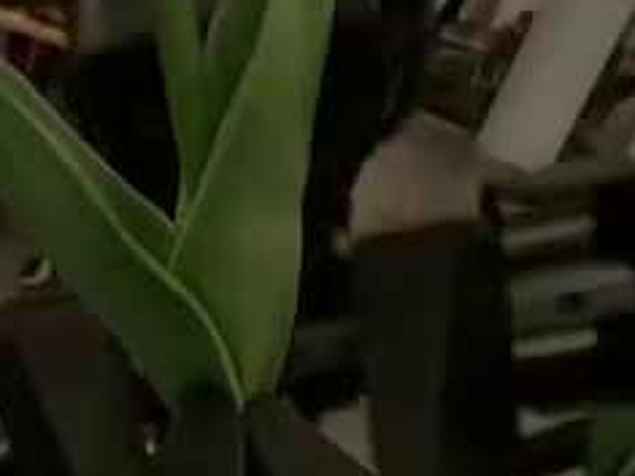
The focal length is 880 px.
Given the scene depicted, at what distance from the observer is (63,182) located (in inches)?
4.31

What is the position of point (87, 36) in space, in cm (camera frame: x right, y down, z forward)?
(-4.9, -4.3, 18.4)

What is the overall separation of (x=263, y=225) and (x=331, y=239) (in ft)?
0.251

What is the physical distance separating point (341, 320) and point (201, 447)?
0.104m

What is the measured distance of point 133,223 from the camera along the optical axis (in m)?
0.113

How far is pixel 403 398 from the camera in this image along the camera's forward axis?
0.182 meters

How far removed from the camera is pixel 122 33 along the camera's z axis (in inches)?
7.22

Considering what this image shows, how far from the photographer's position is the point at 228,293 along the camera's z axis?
0.366 ft

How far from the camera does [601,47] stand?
5.196 meters

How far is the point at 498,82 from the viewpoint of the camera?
205.72 inches

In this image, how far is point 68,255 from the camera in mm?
111

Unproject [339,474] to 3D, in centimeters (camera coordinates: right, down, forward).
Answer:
(0.2, 2.2, 8.0)

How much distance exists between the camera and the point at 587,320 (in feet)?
0.676

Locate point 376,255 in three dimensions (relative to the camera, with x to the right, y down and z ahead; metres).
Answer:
(0.011, 0.004, 0.182)
